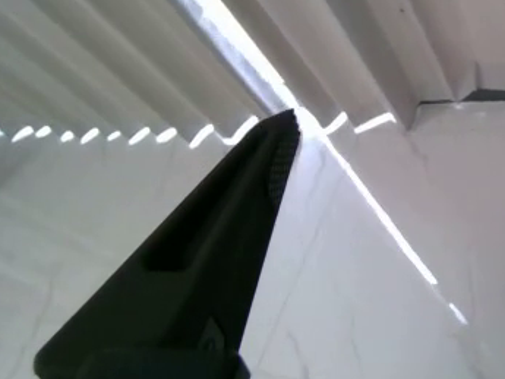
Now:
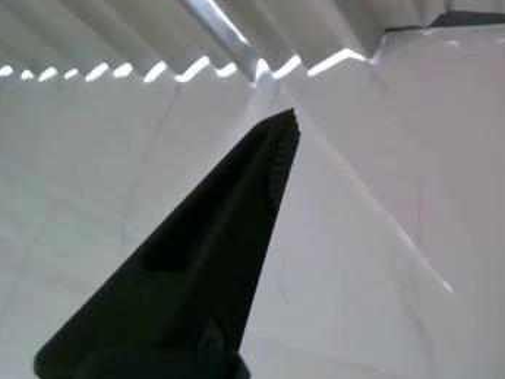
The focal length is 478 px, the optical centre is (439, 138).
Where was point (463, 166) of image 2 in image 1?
[504, 233]
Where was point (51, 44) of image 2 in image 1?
[96, 108]
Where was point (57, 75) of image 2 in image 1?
[100, 137]
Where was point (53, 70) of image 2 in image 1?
[95, 132]
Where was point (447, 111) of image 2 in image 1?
[484, 181]
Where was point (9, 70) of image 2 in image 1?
[48, 131]
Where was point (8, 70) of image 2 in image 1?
[46, 131]
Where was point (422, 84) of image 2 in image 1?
[458, 154]
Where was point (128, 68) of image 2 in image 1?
[172, 132]
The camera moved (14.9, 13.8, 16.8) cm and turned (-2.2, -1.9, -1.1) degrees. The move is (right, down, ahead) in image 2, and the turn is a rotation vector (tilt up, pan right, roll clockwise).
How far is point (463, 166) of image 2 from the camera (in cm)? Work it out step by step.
Match in image 1: (504, 233)
Lens distortion: small
Corrected for the turn = (504, 233) rotated by (2.2, 1.9, 1.1) degrees = (518, 216)
Parallax in x = 518 - 463 = 55 px
Pixels from centre = 518 - 439 = 79 px
Depth = (focal length × move right - pixels from centre × move ahead) / parallax = (478 × 14.9 - 79 × 16.8) / 55 = (7122.2 - 1327.2) / 55 = 5795 / 55 = 105.4 cm
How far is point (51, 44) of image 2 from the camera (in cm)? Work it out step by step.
Match in image 1: (96, 108)
Lens distortion: too large to triangulate
Estimated depth ≈ 176.4 cm
